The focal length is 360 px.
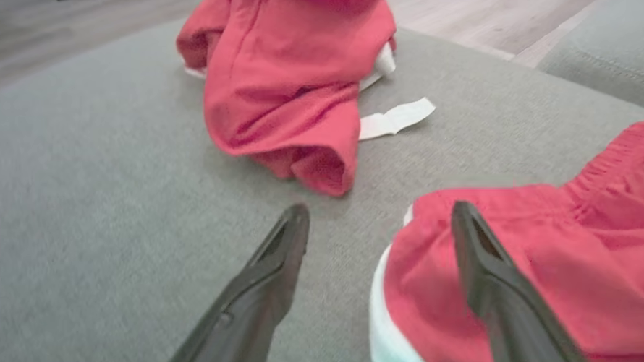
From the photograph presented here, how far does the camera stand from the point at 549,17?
1261 mm

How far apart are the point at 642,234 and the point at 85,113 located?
0.396 meters

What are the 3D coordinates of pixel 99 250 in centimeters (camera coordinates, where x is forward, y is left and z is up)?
(21.8, 12.4, -3.9)

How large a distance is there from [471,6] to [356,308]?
1.570 meters

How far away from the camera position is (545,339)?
0.058m

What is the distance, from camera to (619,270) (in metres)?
0.103

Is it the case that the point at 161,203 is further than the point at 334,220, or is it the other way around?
the point at 161,203

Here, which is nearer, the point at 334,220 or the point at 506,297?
the point at 506,297

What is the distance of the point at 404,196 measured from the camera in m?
0.202

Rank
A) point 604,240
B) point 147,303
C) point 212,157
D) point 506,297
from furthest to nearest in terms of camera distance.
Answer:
point 212,157 > point 147,303 > point 604,240 > point 506,297

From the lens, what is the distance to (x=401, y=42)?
36.5 centimetres

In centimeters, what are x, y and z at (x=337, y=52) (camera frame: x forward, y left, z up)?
(25.9, -1.2, 9.3)

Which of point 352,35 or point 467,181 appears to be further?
point 352,35

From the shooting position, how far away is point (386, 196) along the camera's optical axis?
0.204 m

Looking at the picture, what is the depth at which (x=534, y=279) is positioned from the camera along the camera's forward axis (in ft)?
0.378

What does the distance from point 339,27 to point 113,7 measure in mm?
1800

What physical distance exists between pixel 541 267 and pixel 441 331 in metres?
0.043

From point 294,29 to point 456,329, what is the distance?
0.222 metres

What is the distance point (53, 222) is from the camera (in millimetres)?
242

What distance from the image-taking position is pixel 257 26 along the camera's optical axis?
0.267 metres

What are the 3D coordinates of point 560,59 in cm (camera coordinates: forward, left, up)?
(43.7, -31.8, 16.4)

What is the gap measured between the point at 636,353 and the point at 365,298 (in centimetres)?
10.4

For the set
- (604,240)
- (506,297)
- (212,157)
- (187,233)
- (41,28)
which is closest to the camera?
(506,297)
